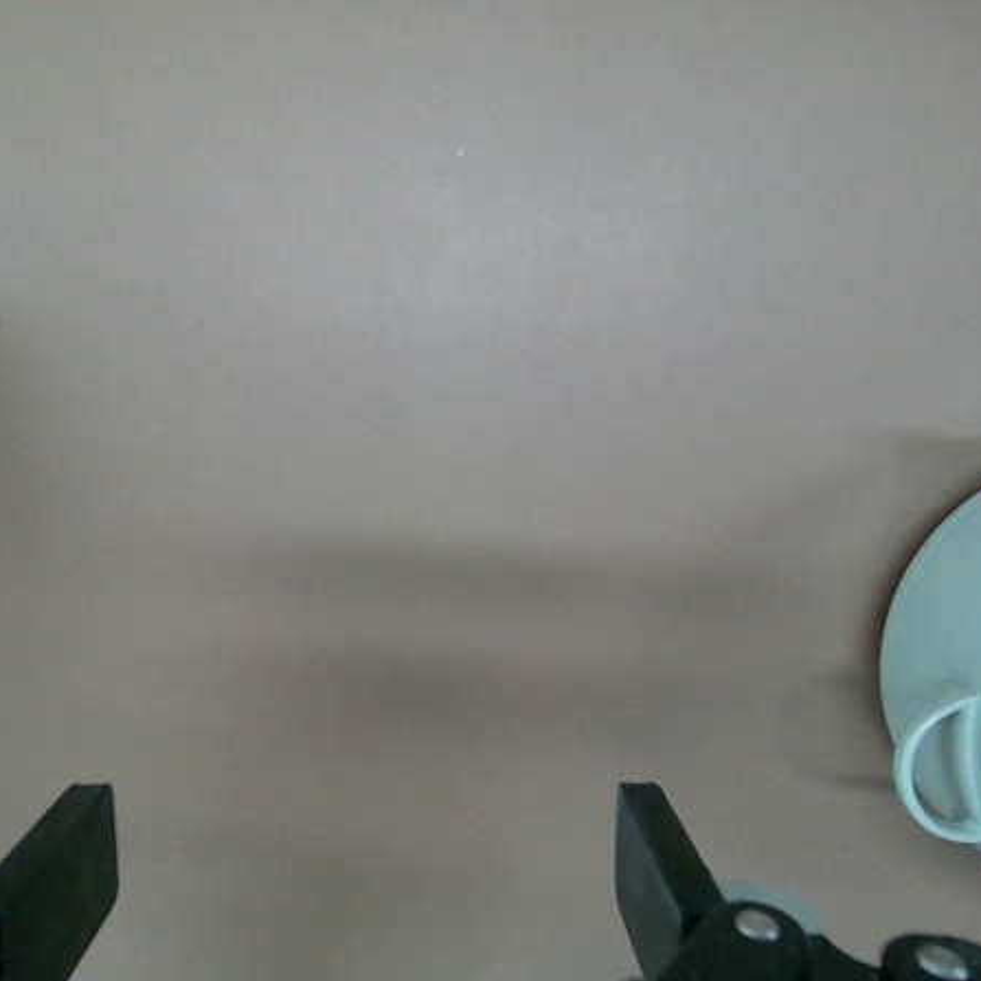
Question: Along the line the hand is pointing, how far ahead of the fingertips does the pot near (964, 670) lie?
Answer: roughly 24.1 centimetres

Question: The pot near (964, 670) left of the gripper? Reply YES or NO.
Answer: NO

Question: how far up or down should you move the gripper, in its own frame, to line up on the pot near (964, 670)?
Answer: 5.1 centimetres down

